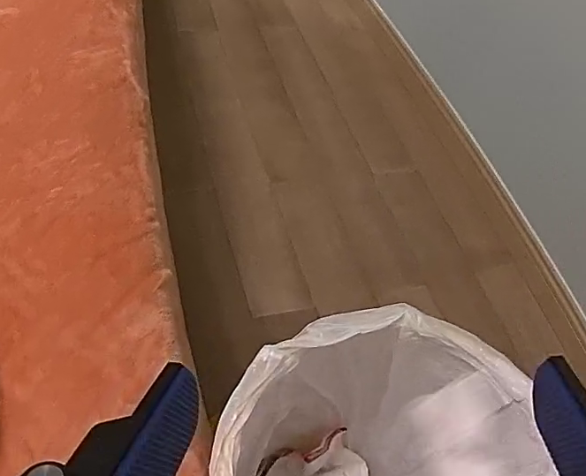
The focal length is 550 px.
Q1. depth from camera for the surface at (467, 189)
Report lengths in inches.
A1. 48.0 inches

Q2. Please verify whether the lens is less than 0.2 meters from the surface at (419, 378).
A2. no

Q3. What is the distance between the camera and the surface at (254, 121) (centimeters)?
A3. 123.2 centimeters

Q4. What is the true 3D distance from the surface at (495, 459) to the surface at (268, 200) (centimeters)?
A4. 78.4 centimeters

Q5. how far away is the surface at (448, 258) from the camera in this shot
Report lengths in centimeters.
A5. 109.0 centimeters

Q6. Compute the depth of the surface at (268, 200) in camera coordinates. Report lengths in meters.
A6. 1.098 meters

